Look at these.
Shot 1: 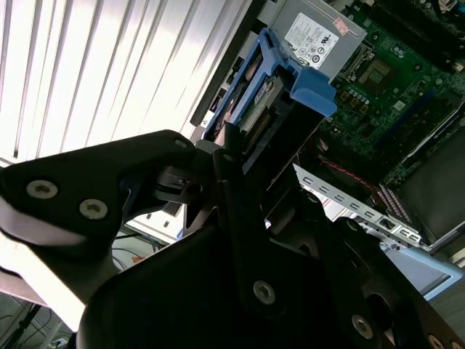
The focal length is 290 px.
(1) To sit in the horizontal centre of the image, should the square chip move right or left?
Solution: left
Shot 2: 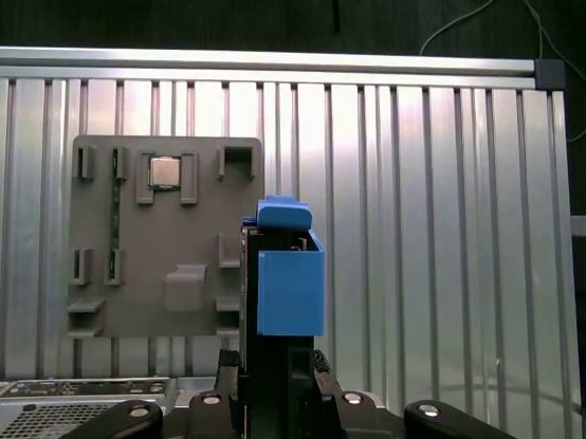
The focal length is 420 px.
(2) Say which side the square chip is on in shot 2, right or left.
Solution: left
